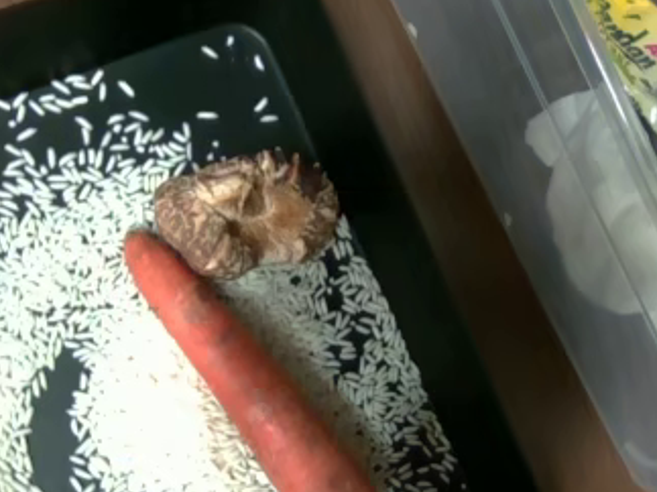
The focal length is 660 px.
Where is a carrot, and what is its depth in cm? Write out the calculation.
Pixel: (322, 482)
Edge pixels: (224, 408), (280, 364)
Apparent size = sqrt((280 - 224)**2 + (408 - 364)**2) = 71 px
Real size ~ 2.4 cm
Depth = focal length * real size / apparent size = 660 * 2.4 / 71 = 22.3 cm
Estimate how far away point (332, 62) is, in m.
0.226
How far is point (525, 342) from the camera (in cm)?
28.4
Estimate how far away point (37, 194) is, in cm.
22.7
